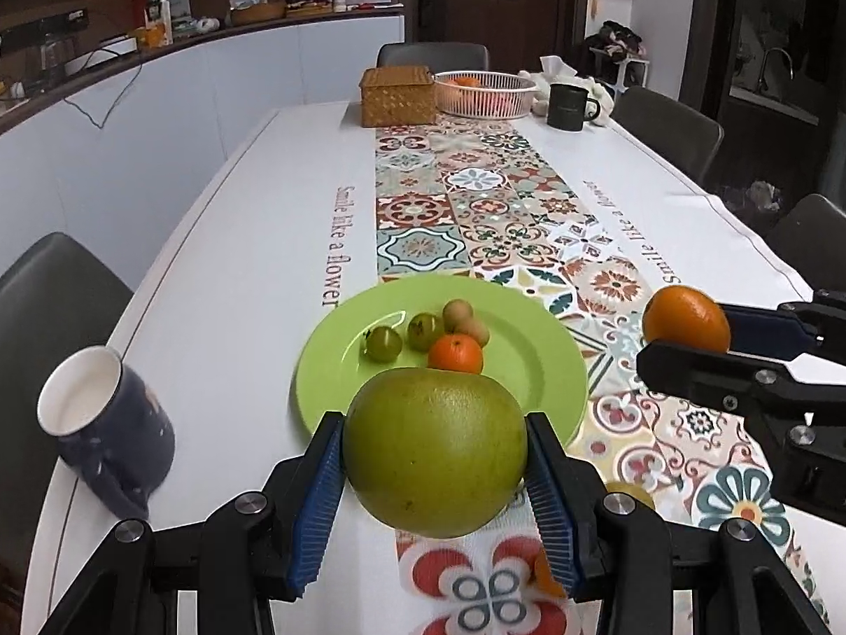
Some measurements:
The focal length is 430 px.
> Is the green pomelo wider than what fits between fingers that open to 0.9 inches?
Yep
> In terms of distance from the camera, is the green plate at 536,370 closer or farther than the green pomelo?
Farther
